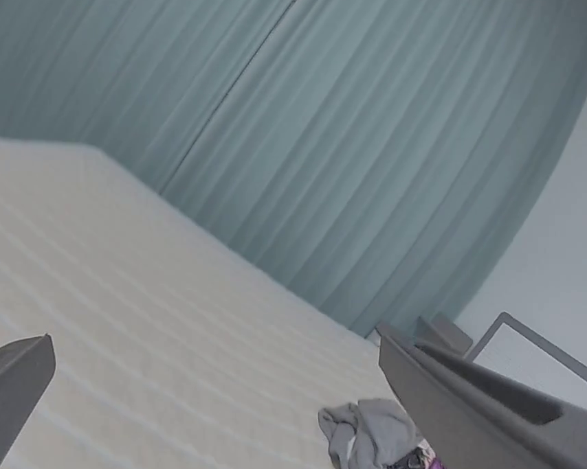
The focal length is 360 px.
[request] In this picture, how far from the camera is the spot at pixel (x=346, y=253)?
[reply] Somewhere near 1829 millimetres.
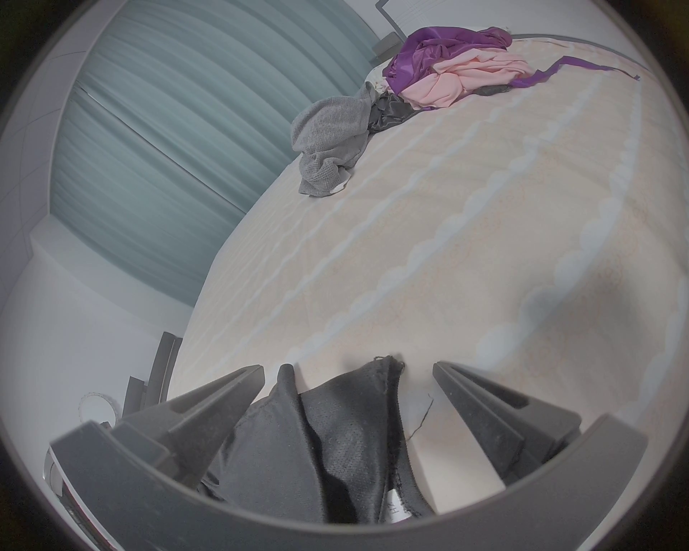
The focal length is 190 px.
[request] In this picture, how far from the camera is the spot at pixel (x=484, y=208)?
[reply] Somewhere near 107 millimetres.
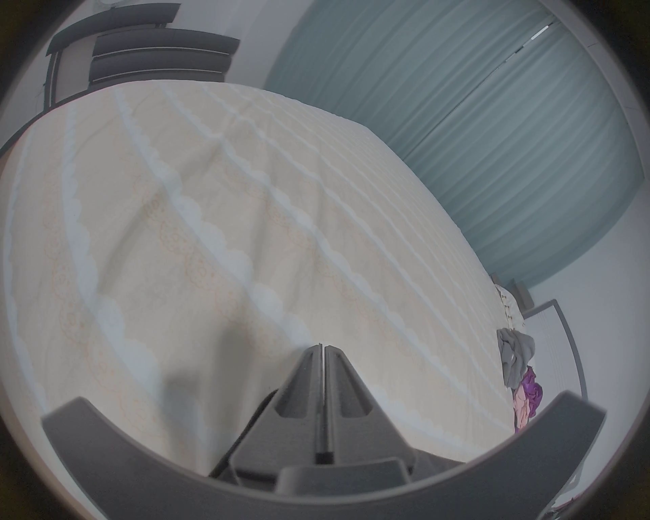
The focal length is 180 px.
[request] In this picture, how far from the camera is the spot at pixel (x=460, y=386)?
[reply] Somewhere near 176 millimetres.
